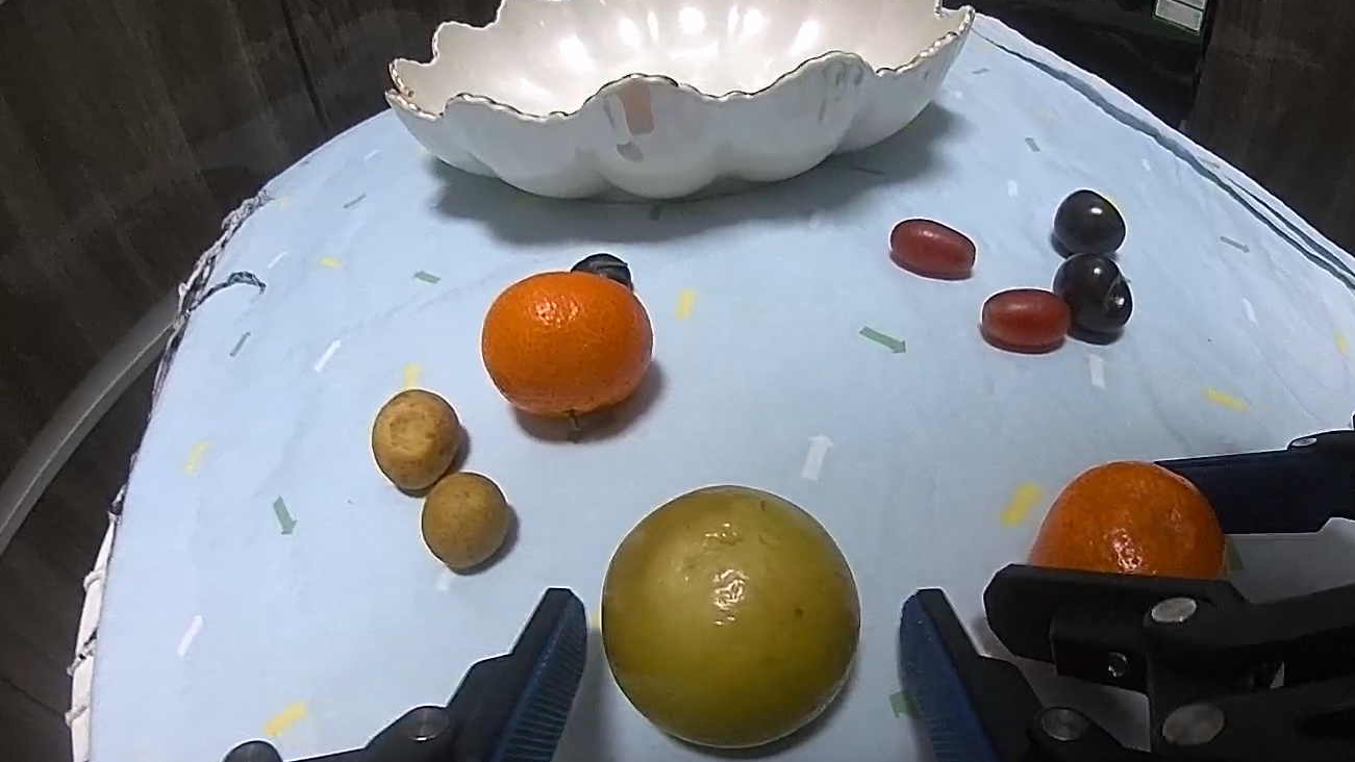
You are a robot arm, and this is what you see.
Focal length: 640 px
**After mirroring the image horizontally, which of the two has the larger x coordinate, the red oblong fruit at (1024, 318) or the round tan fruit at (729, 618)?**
The round tan fruit

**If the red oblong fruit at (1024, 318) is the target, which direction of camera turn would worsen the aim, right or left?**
Left

